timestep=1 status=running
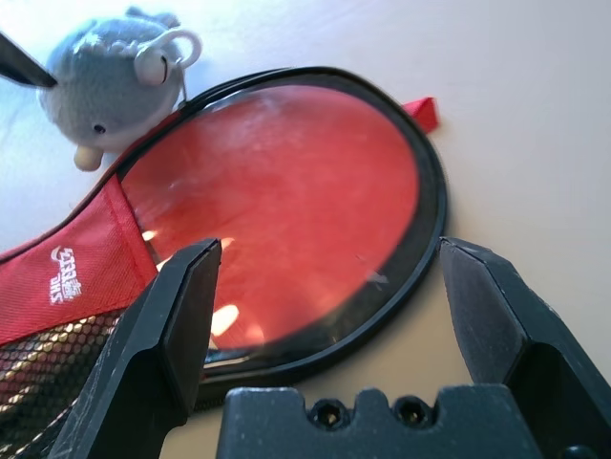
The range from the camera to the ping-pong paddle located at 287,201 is 19 cm.
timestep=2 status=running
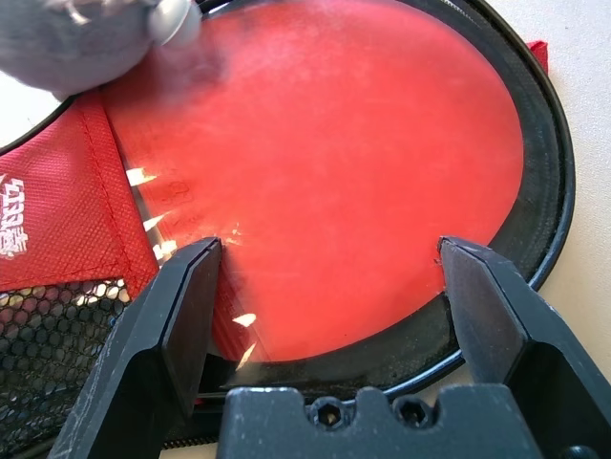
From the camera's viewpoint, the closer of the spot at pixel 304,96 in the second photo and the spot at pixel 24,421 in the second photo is the spot at pixel 24,421 in the second photo.
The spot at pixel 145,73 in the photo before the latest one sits 20 cm from the camera.
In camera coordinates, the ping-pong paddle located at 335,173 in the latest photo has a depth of 13 cm.
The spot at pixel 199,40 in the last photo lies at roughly 16 cm from the camera.
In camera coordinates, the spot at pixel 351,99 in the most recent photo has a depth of 15 cm.
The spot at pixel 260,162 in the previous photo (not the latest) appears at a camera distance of 21 cm.
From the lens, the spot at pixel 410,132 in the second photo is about 14 cm away.
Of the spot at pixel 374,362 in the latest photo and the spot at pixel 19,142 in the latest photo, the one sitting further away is the spot at pixel 19,142 in the latest photo.
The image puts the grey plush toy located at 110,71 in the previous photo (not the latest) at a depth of 19 cm.
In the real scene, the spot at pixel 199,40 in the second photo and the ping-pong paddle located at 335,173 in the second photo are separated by 9 cm, point to point.
